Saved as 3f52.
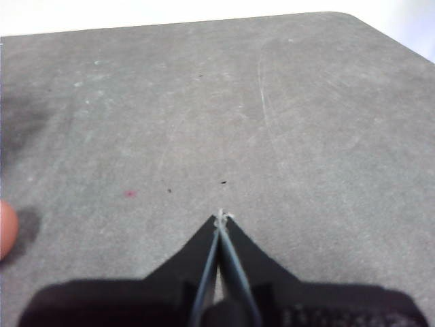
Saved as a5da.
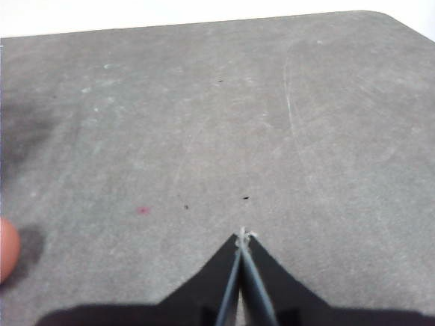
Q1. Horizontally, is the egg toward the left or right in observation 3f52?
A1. left

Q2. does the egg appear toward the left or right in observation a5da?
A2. left

